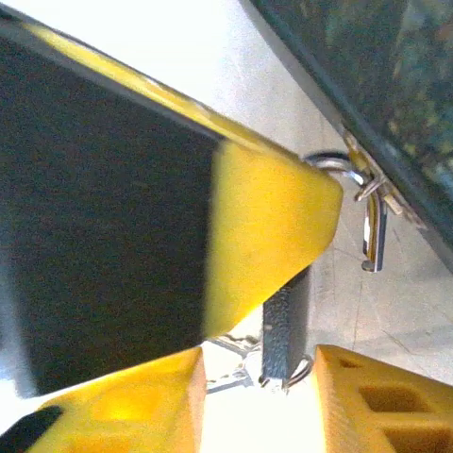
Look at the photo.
To aim directly at the dark padlock located at 285,326, the end effector must shift, in its own camera frame, up.
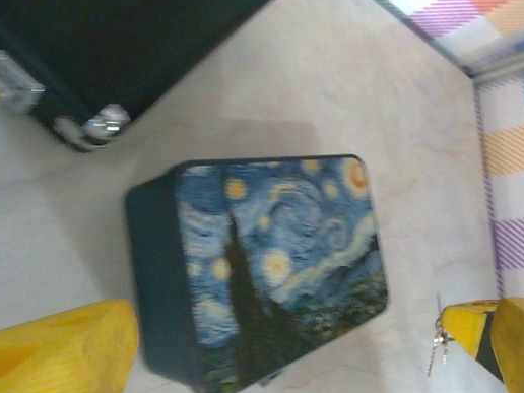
To aim directly at the key located at 437,336, the end effector must shift, in its own camera frame, down.
